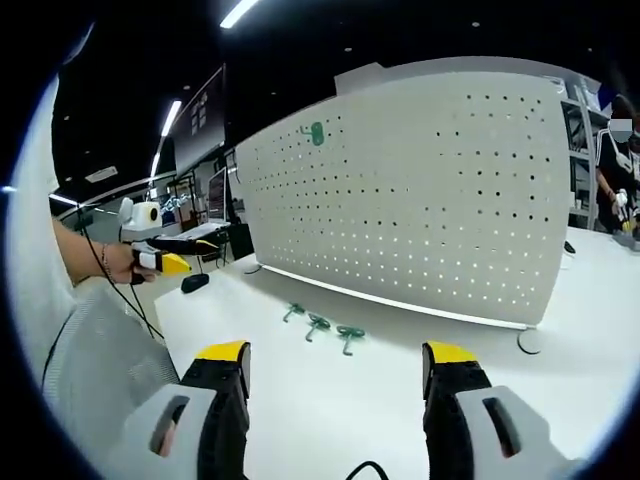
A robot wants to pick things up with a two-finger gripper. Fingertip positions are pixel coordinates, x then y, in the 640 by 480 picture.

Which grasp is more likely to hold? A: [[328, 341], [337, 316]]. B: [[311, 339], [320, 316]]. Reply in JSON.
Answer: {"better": "B", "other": "slips"}

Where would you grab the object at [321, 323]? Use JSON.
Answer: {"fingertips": [[314, 344], [318, 312]]}

